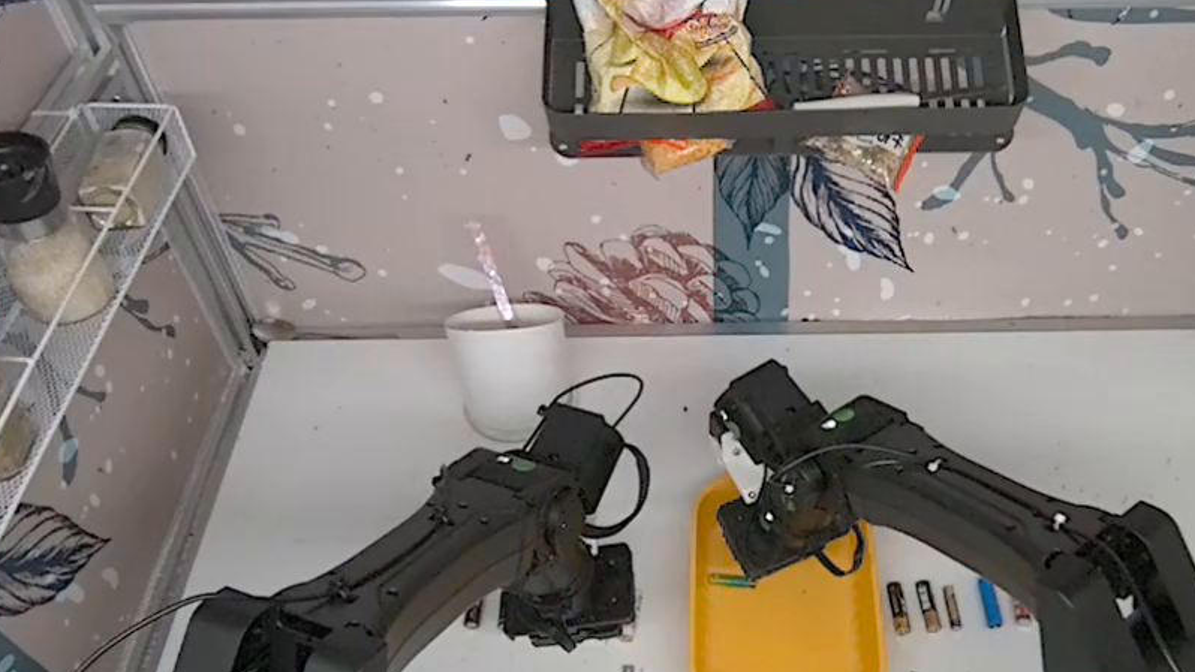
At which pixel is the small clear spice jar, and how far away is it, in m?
(126, 156), 0.884 m
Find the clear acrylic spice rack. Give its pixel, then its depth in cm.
(48, 232), 77.1 cm
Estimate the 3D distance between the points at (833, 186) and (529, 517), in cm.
64.3
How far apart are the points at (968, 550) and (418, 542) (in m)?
0.325
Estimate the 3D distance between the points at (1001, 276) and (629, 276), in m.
0.421
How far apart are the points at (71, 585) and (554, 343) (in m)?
0.476
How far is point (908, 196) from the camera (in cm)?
118.7
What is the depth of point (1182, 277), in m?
1.230
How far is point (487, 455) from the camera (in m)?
0.717
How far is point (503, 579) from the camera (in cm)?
65.4
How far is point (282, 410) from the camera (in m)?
1.179
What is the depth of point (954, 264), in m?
1.242
